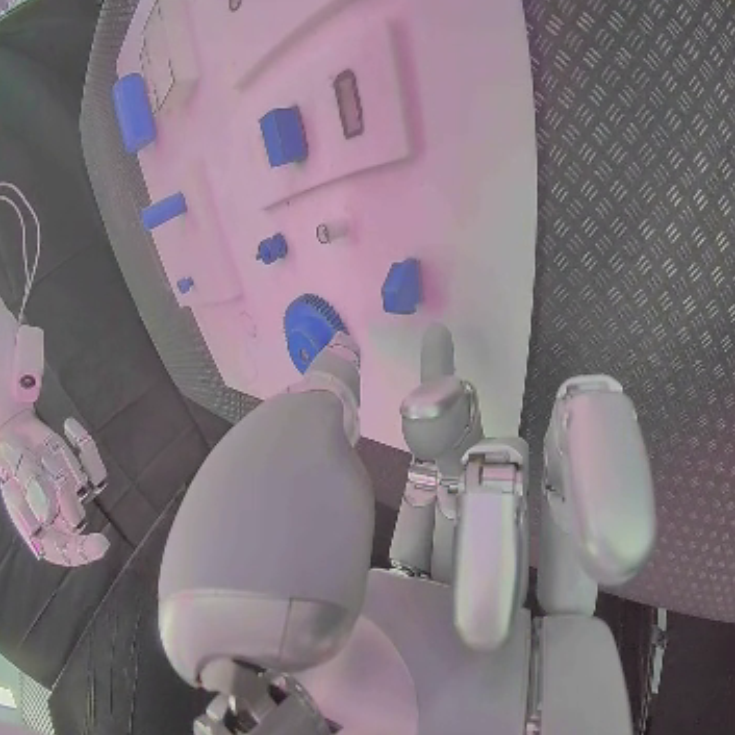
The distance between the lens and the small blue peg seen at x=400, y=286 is 13 cm.
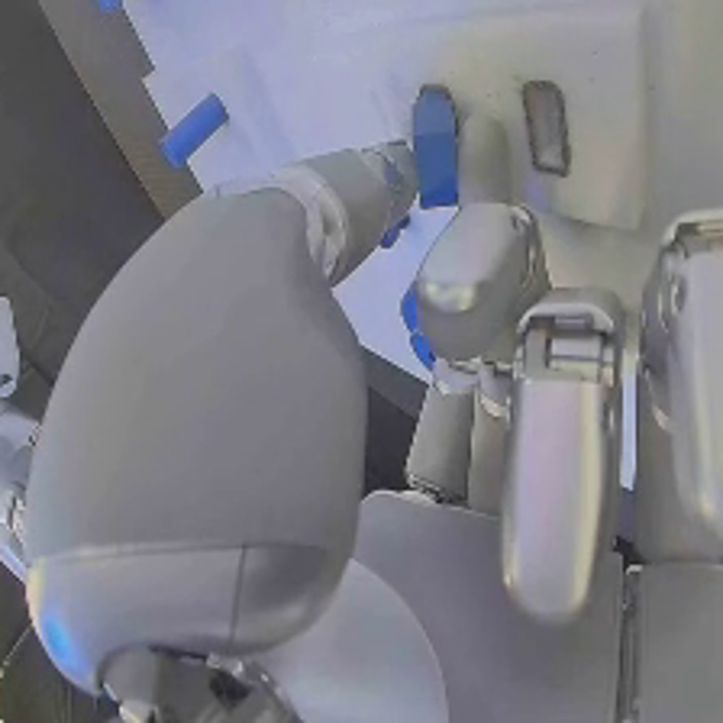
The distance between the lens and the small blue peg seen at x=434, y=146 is 11 cm.
